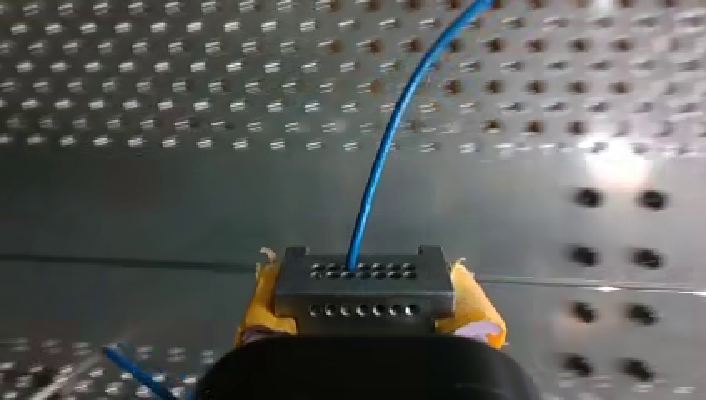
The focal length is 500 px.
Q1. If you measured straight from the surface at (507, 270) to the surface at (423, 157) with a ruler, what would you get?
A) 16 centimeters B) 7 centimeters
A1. B)

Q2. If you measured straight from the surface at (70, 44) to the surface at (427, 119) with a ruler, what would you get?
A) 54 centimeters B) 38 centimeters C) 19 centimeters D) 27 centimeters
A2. C)

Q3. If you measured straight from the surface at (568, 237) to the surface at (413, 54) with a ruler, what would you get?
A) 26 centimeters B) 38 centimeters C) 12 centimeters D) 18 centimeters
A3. C)

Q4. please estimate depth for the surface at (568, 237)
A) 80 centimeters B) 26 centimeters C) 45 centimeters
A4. B)

